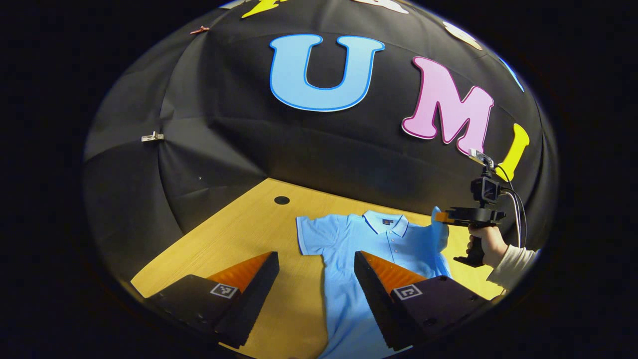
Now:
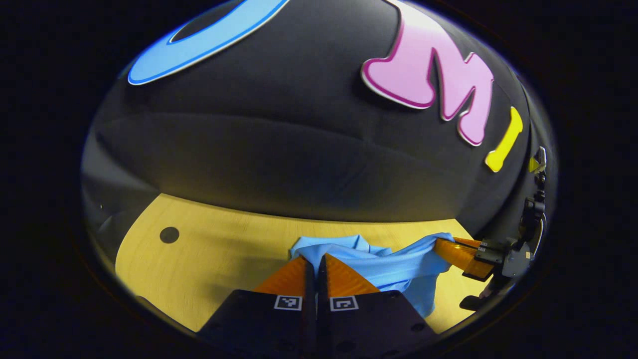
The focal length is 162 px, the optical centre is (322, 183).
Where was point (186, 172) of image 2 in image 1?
[310, 161]
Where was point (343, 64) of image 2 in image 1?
[394, 121]
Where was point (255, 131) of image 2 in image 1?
[360, 146]
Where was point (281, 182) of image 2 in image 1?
[364, 172]
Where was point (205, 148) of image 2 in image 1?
[332, 150]
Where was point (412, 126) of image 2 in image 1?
[426, 147]
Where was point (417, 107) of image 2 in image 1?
[427, 138]
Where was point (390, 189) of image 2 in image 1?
[419, 182]
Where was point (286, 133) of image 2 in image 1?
[372, 149]
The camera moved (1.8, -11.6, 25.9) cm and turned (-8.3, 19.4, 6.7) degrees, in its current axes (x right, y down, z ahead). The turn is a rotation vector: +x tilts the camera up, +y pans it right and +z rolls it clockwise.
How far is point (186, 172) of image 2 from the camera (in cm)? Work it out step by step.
Match in image 1: (310, 161)
Lens distortion: too large to triangulate
Estimated depth ≈ 20.5 cm
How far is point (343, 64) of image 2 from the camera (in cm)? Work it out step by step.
Match in image 1: (394, 121)
Lens distortion: too large to triangulate
Estimated depth ≈ 12.0 cm
